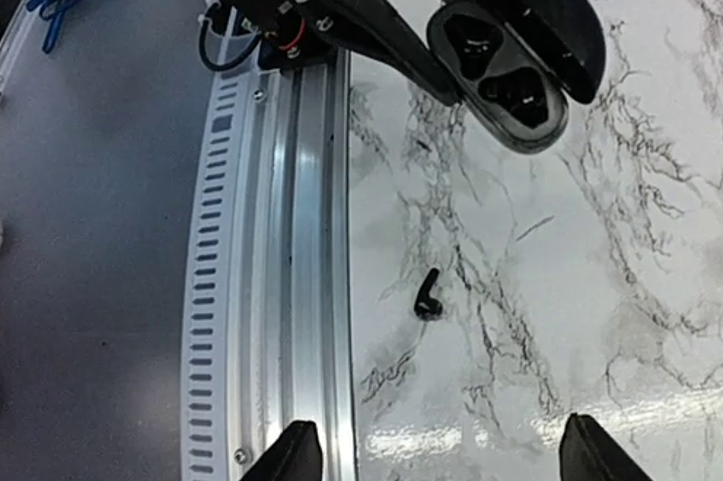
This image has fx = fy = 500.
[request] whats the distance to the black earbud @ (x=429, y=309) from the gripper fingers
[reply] about 20.4 centimeters
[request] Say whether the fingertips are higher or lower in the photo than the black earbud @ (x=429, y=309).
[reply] lower
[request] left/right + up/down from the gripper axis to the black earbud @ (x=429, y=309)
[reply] left 0.6 centimeters, then down 10.6 centimeters
